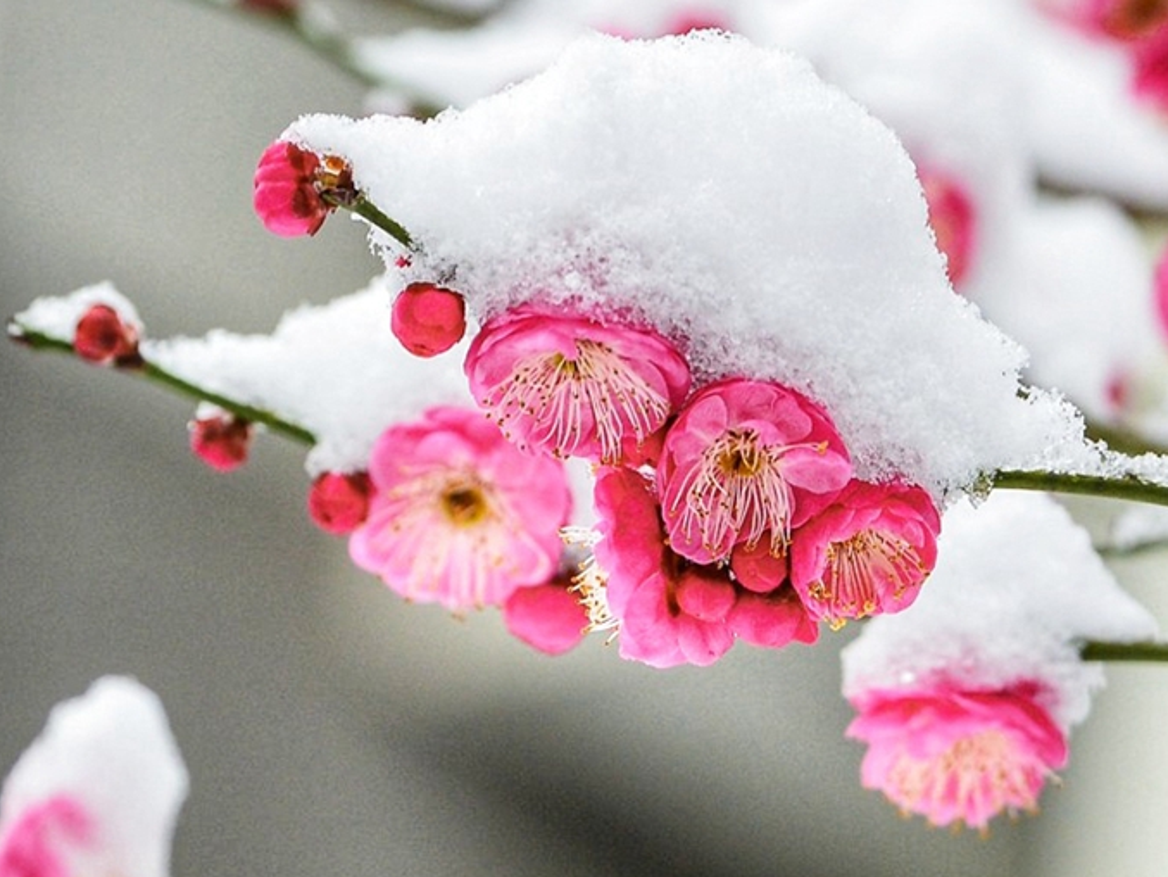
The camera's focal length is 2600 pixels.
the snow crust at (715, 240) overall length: 90 millimetres
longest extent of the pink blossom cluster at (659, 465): 87 millimetres
